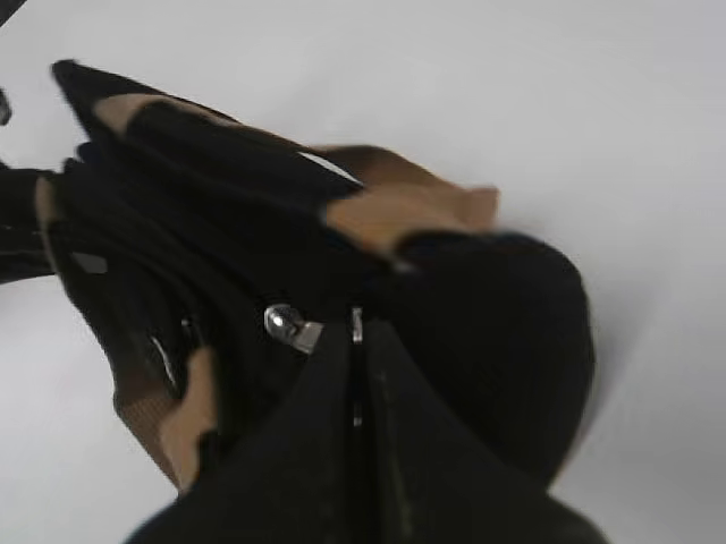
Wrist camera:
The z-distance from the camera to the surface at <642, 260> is 29.6 cm.
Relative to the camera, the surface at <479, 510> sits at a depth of 5.9 cm.
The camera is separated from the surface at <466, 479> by 6.6 cm.
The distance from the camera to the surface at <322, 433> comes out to 7.7 cm.
